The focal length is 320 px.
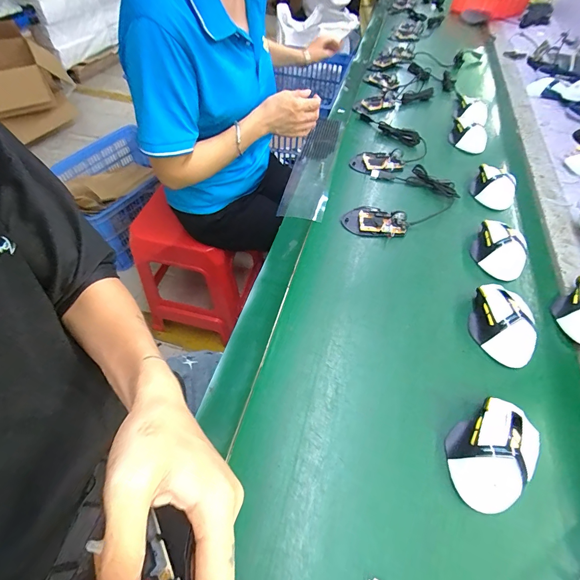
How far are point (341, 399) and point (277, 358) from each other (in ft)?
0.309

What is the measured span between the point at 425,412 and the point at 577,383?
0.680 feet

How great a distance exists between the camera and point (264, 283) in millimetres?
478

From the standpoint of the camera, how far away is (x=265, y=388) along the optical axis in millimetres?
390

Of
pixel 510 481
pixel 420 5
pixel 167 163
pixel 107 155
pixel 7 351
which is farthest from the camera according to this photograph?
pixel 107 155

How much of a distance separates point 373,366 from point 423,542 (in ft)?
0.587

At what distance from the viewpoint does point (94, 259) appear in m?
0.324

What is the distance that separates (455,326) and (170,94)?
1.861 feet

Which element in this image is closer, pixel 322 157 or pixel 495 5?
pixel 322 157

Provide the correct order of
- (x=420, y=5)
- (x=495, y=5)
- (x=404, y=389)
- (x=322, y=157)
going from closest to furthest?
(x=404, y=389)
(x=322, y=157)
(x=495, y=5)
(x=420, y=5)

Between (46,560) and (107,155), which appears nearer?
(46,560)

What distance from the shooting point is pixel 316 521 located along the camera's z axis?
12.31 inches

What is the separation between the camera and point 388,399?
388 millimetres

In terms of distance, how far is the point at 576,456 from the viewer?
1.201 ft

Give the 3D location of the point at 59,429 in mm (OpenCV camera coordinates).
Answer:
(-190, 115, 256)

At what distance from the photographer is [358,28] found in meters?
1.318

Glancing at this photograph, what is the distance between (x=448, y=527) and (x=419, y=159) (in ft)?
2.038

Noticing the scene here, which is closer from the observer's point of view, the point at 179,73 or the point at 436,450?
the point at 436,450

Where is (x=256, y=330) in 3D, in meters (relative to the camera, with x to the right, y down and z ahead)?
(-0.047, 0.056, 0.435)

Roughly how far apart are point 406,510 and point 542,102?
1.057 meters

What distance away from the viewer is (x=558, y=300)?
0.487 metres

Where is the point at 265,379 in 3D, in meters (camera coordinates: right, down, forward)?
(-0.031, 0.112, 0.397)

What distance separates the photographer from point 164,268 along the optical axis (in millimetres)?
1011
